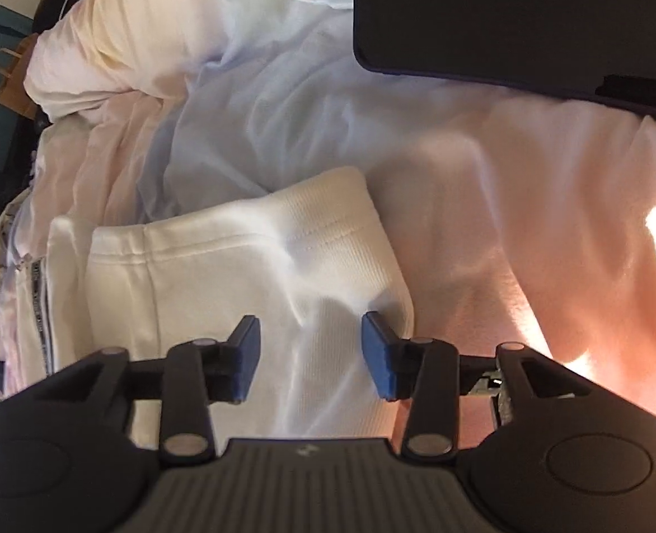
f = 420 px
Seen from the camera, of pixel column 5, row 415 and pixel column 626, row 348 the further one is pixel column 626, row 348.
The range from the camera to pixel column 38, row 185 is 43 centimeters.
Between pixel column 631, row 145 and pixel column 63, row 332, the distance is 33 centimeters.
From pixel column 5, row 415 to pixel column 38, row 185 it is 51 centimeters.
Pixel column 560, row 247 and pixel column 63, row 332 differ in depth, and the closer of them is pixel column 560, row 247.
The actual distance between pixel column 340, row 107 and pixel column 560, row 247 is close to 12 centimeters.
